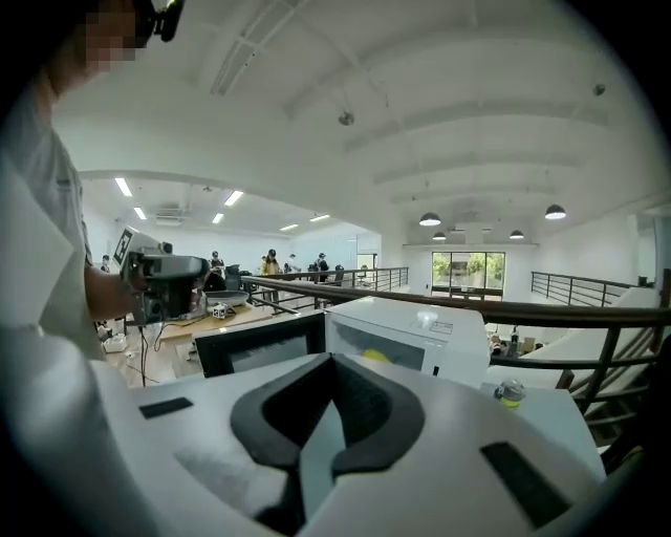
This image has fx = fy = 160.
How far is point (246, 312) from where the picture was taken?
about 1.177 metres
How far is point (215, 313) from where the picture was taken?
about 0.933 metres
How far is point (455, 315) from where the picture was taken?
about 0.367 metres
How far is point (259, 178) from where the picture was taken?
about 1.784 metres
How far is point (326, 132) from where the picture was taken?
about 2.419 metres
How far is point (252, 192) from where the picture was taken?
about 1.871 metres
